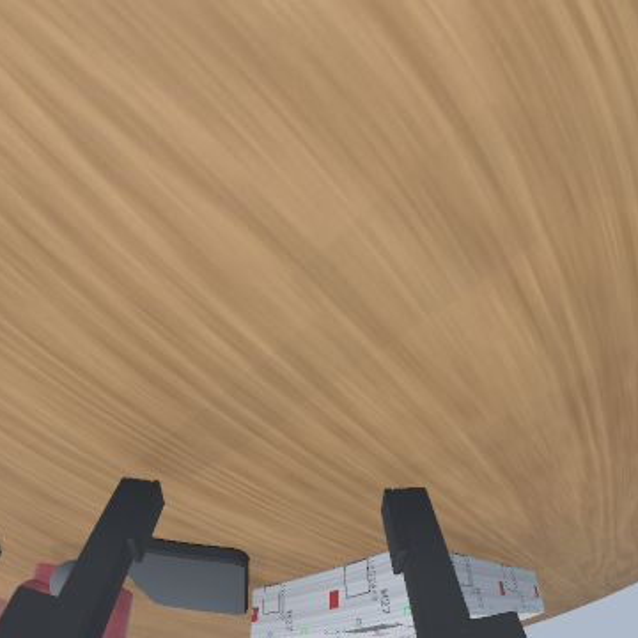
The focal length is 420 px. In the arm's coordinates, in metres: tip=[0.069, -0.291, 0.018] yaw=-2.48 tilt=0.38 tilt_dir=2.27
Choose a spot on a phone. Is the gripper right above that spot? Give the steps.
Phone: pixel (194, 576)
Where the gripper would land: (271, 482)
Gap right in the image ≈ -0.048 m
Gap up in the image ≈ -0.104 m
Image right, in the arm's axes = (cos(yaw), sin(yaw)) = (cos(-2.48), sin(-2.48)) = (-0.789, -0.614)
Image up, in the arm's axes = (-sin(yaw), cos(yaw)) = (0.614, -0.789)
Move = gap right × image right + gap up × image up = -0.048 × (-0.789, -0.614) + (-0.104) × (0.614, -0.789) = (-0.026, 0.112) m
Target = tip + move = (0.069, -0.291) + (-0.026, 0.112) = (0.043, -0.179) m
Distance to move = √((-0.026)² + 0.112²) = 0.115 m
Lined up (within 0.02 m)? 0.115 ≥ 0.02, so no
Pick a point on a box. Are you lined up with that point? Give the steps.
Box: pixel (381, 599)
Where the gripper would land: (271, 482)
Gap right in the image ≈ 0.048 m
Gap up in the image ≈ -0.079 m
Image right, in the arm's axes = (cos(yaw), sin(yaw)) = (cos(-2.48), sin(-2.48)) = (-0.789, -0.614)
Image up, in the arm's axes = (-sin(yaw), cos(yaw)) = (0.614, -0.789)
Move = gap right × image right + gap up × image up = 0.048 × (-0.789, -0.614) + (-0.079) × (0.614, -0.789) = (-0.086, 0.033) m
Target = tip + move = (0.069, -0.291) + (-0.086, 0.033) = (-0.017, -0.258) m
Distance to move = √((-0.086)² + 0.033²) = 0.092 m
Lined up (within 0.02 m)? 0.092 ≥ 0.02, so no
